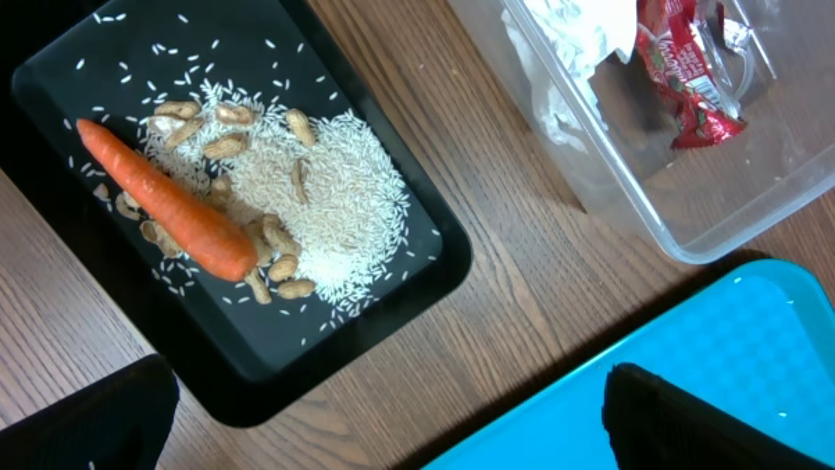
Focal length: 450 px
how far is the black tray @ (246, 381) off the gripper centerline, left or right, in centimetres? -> Left by 10.0 centimeters.
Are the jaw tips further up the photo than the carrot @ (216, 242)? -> No.
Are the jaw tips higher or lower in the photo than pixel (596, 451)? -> Higher.
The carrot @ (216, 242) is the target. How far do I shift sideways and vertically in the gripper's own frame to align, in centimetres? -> Left by 10.3 centimeters, down by 5.4 centimeters.
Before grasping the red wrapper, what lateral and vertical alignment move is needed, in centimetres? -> Right by 15.7 centimeters, up by 5.0 centimeters.
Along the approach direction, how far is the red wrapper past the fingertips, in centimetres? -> 20.1 centimeters.
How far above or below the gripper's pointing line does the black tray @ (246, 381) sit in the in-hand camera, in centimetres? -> Down by 16.1 centimeters.
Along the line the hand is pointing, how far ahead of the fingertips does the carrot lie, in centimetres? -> 15.9 centimeters.
